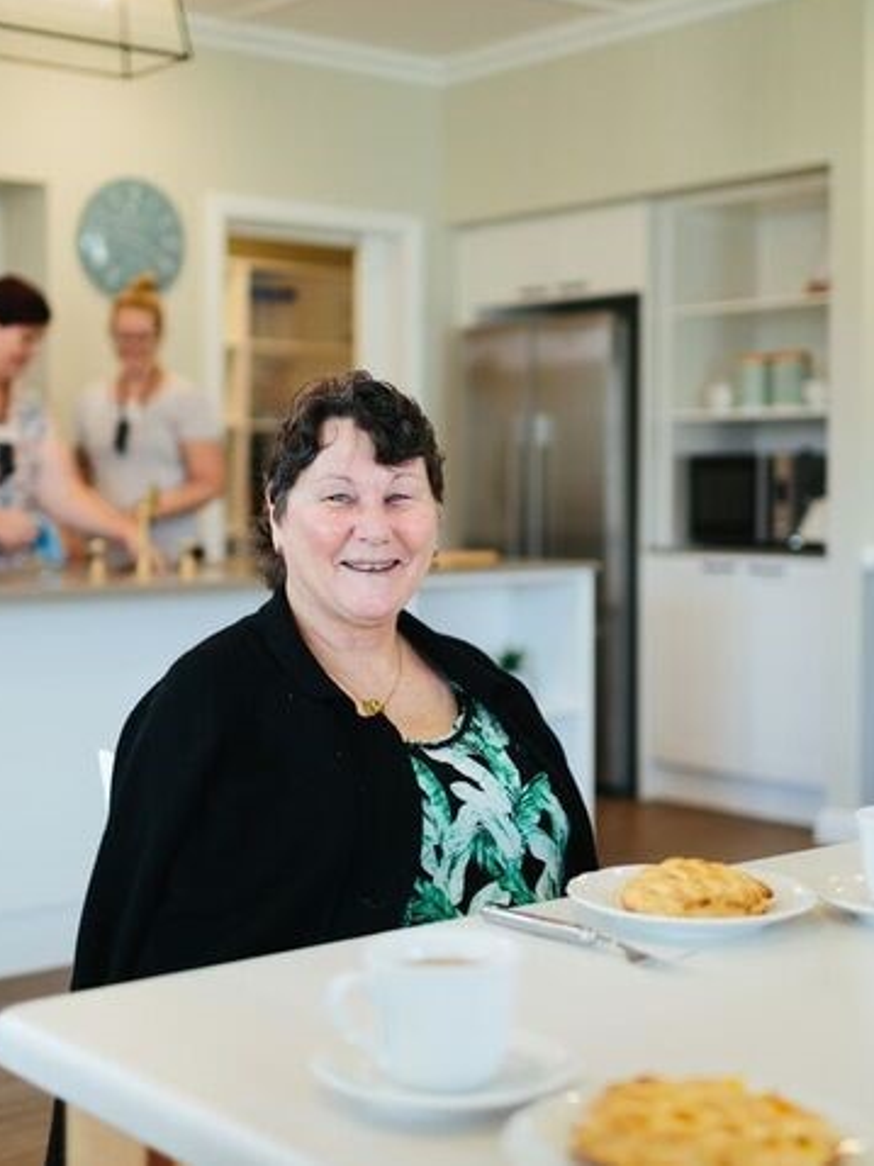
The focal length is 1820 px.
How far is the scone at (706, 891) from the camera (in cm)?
157.2
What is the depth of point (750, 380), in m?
6.31
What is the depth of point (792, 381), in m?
6.22
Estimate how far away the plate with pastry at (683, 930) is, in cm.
156.6
